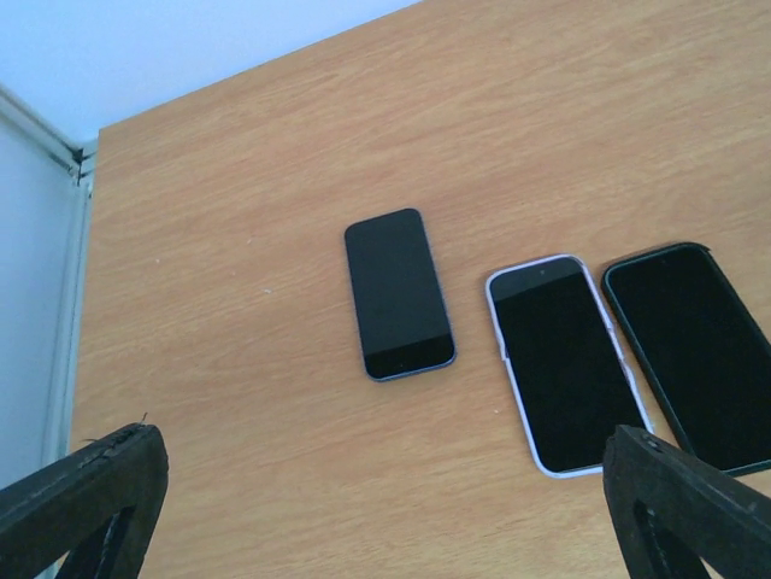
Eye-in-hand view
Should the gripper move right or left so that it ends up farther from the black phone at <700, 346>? left
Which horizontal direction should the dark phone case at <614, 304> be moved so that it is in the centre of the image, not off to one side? left
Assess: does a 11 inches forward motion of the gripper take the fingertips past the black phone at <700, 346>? yes
